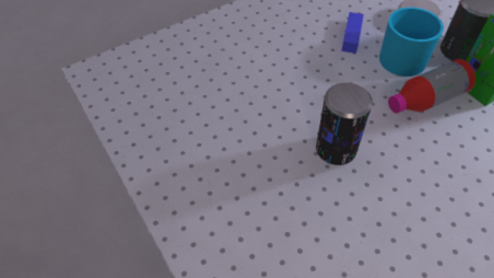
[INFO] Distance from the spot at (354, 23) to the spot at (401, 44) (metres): 0.136 m
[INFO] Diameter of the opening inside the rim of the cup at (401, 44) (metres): 0.084 m
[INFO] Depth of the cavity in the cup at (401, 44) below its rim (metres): 0.077 m
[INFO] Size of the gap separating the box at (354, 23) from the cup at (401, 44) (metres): 0.043 m
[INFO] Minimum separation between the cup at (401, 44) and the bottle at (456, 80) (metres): 0.027 m
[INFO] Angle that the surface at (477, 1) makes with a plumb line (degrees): 90 deg
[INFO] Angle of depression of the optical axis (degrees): 53 deg
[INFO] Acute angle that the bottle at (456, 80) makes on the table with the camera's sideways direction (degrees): 26 deg
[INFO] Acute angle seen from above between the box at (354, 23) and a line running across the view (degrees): 75 deg
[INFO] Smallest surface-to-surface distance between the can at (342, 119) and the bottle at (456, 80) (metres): 0.087 m
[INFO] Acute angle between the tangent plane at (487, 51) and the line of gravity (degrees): 0 deg
